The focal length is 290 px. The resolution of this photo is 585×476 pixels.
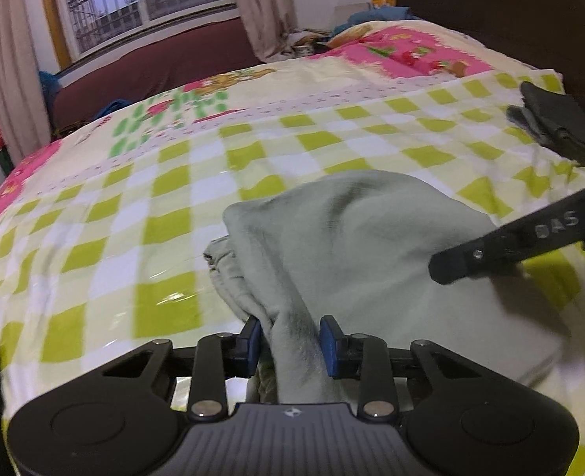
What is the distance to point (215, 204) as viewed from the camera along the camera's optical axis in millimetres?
313

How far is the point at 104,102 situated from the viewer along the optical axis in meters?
1.591

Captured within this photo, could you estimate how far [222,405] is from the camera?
59 mm

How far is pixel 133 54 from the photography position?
5.096ft

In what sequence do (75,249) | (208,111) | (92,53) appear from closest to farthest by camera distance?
(75,249) < (208,111) < (92,53)

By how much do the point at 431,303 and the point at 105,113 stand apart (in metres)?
1.963

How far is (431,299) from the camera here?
15.6cm

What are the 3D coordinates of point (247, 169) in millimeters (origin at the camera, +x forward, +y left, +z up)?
(362, 57, 87)

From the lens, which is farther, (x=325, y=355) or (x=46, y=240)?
(x=46, y=240)

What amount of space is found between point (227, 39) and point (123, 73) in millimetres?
768

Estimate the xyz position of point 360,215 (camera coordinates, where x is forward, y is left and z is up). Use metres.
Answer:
(0.192, -0.045, 0.015)

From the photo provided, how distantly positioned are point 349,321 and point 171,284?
0.149 metres

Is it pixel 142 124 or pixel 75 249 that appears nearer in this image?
pixel 75 249

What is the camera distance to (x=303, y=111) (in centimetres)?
53.0

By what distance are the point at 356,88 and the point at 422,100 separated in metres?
0.158

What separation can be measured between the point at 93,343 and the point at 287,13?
232.3cm

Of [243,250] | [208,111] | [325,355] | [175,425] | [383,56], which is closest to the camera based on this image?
[175,425]

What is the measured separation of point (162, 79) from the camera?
5.465ft

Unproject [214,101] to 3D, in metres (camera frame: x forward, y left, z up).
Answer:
(0.658, 0.194, 0.342)

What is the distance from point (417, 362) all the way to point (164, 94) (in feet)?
3.735

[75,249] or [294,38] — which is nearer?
[75,249]

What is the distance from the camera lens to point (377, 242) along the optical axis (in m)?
0.182

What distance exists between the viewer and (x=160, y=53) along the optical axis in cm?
159.2
